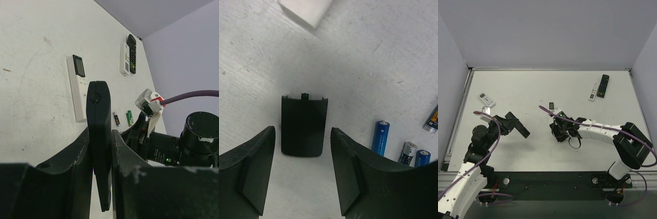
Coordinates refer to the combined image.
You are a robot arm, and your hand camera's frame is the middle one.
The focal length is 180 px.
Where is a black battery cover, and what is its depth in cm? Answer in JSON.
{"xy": [303, 123], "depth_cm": 13.6}
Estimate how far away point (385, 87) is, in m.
0.151
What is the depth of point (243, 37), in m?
0.137
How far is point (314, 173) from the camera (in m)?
0.180
